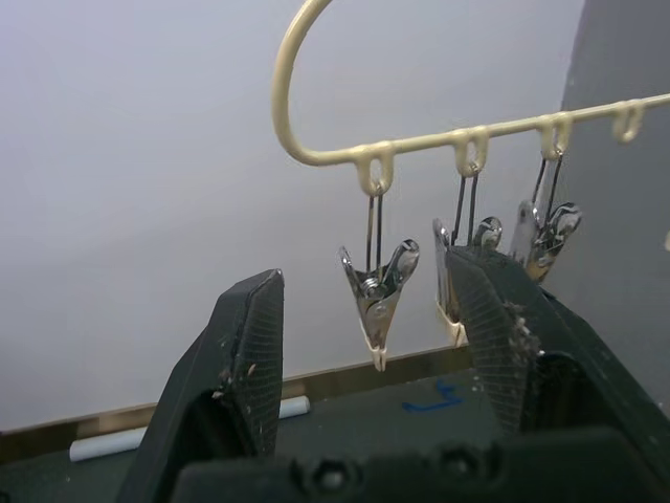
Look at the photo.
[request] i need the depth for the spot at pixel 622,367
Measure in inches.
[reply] 2.5 inches
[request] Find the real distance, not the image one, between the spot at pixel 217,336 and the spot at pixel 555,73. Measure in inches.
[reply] 33.0 inches
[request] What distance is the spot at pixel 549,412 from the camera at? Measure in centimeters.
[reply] 6.8 centimeters
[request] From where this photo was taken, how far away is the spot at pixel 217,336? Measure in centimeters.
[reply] 7.4 centimeters
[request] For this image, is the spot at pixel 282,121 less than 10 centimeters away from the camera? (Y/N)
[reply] N
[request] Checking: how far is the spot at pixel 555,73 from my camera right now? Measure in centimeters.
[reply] 72.4 centimeters
